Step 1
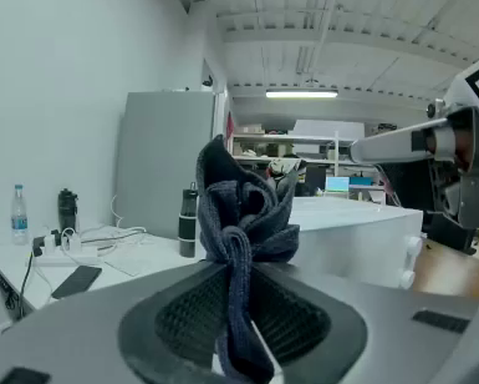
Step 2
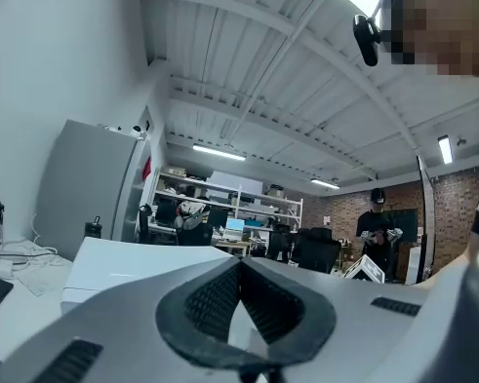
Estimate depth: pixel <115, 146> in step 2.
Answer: Estimated at 0.66m.
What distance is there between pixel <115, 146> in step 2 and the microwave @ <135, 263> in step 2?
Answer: Just about 0.74m.
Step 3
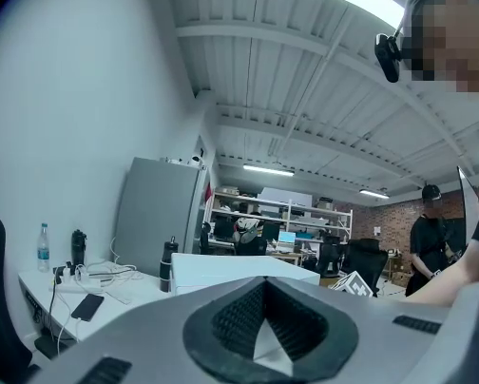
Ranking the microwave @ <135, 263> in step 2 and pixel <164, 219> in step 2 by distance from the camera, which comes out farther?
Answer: Pixel <164, 219> in step 2 is the more distant one.
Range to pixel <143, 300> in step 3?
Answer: Around 0.48m.
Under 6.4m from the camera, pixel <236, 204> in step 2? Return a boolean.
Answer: True
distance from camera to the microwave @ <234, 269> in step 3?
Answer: Close to 0.41m.
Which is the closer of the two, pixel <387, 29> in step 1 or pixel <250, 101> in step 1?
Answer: Pixel <387, 29> in step 1 sits closer.
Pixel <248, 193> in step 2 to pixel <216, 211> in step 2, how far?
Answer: 1.02m or so.
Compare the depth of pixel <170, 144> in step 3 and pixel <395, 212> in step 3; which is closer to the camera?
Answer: Pixel <170, 144> in step 3 is closer to the camera.
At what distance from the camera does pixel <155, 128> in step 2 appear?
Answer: Depth: 1.83m.
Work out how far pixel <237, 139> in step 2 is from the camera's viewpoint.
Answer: Depth: 3.34m.
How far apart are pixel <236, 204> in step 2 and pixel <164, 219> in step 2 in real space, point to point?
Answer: Just about 1.68m.
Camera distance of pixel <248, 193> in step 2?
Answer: It's 3.72m away.
